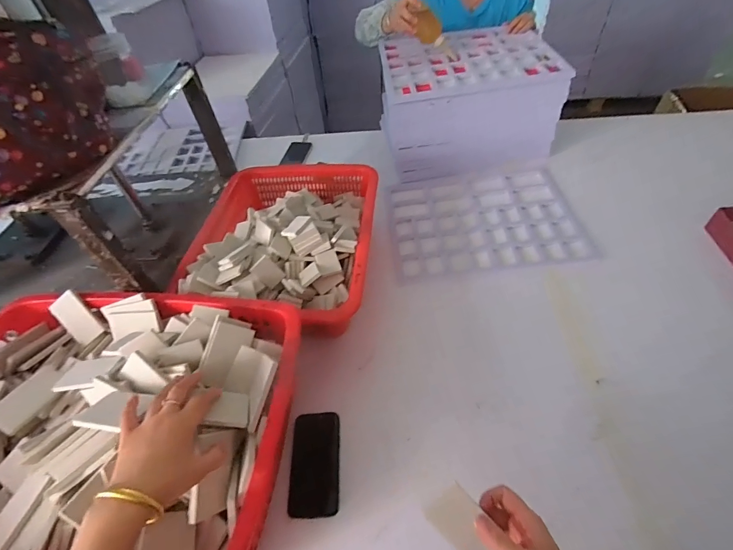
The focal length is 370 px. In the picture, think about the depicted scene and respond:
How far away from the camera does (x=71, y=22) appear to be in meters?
0.663

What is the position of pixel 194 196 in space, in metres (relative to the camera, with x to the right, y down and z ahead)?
(-0.457, -0.210, 0.977)

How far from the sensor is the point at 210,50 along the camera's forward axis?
152.7 centimetres

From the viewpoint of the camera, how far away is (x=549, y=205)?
0.907 meters

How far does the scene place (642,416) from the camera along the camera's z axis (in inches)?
43.39

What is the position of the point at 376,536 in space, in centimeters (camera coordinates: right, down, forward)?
(1.4, 36.3, 51.1)

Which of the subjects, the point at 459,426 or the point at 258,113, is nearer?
the point at 459,426

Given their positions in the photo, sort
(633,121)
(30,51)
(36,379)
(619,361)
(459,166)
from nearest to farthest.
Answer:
(30,51) → (36,379) → (459,166) → (619,361) → (633,121)

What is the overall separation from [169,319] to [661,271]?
180.5 cm

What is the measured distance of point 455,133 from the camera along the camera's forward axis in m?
0.952

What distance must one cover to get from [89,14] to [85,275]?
49.3 centimetres

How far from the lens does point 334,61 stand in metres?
2.039

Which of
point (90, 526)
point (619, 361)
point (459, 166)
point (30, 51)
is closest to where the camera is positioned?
point (90, 526)

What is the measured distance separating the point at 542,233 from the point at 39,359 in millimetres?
998

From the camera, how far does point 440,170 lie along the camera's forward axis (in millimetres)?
1007

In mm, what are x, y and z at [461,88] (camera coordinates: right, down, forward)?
(228, -447, 883)

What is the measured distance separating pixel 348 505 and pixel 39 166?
0.647 m

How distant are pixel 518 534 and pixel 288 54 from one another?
1.806 meters

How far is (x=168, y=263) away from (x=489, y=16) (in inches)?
46.50

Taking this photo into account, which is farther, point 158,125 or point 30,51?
point 158,125

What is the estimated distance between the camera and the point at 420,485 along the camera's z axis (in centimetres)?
54.7

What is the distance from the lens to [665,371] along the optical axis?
1.022 metres

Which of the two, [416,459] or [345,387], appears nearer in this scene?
[416,459]
